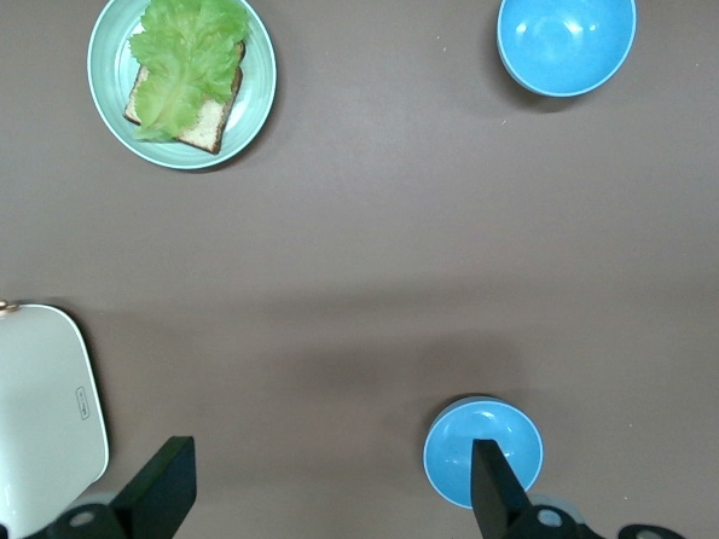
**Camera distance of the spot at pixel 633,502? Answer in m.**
0.578 metres.

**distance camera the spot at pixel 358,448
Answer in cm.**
57.6 centimetres.

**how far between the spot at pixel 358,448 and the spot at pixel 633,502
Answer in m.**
0.354 metres.

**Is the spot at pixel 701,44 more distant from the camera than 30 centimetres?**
Yes.

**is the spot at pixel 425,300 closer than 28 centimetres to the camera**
No.

